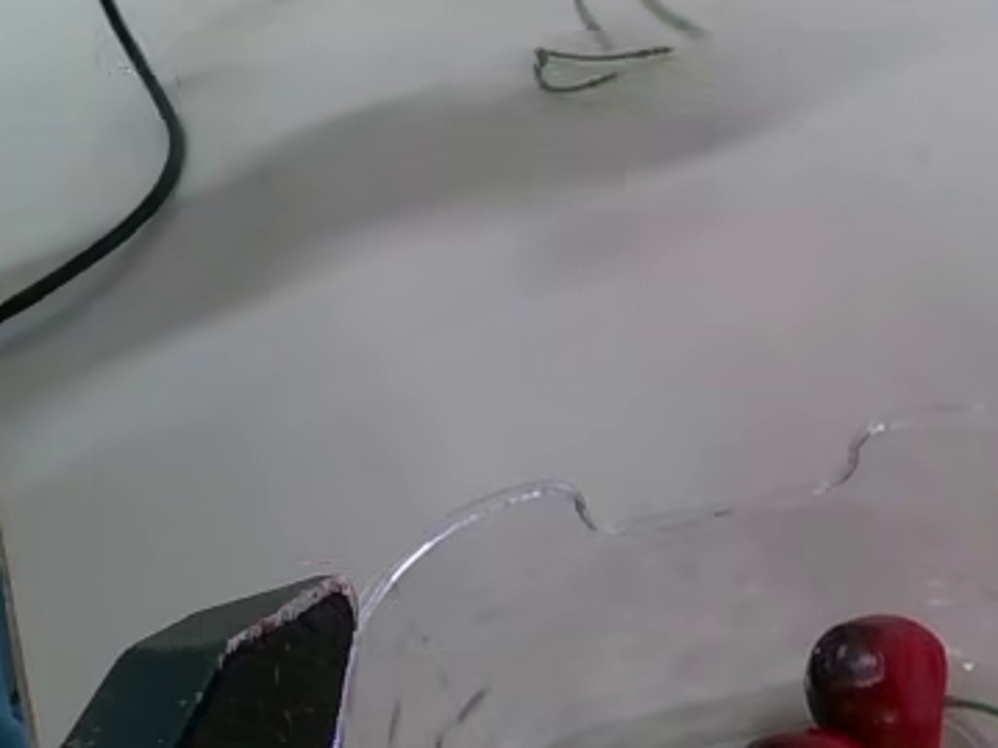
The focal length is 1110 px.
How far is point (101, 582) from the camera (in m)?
0.290
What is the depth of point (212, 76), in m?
0.422
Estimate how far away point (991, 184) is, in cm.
34.6
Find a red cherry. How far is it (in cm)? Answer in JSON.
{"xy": [877, 674], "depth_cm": 22.7}
